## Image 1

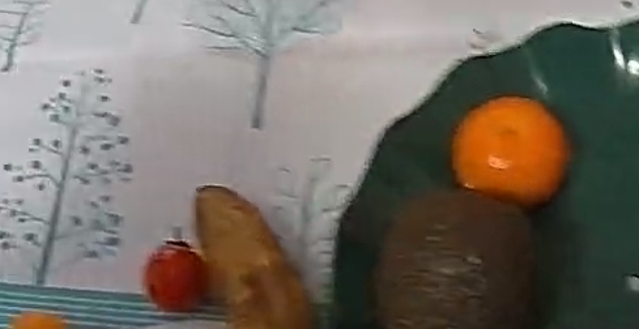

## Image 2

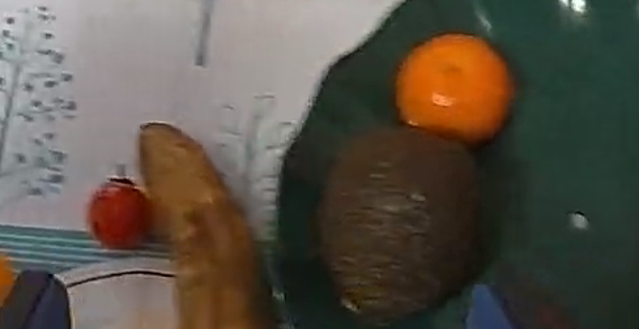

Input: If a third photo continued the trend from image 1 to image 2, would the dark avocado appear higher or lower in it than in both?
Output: higher
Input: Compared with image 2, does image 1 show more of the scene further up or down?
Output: up
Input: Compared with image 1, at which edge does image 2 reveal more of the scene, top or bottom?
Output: bottom
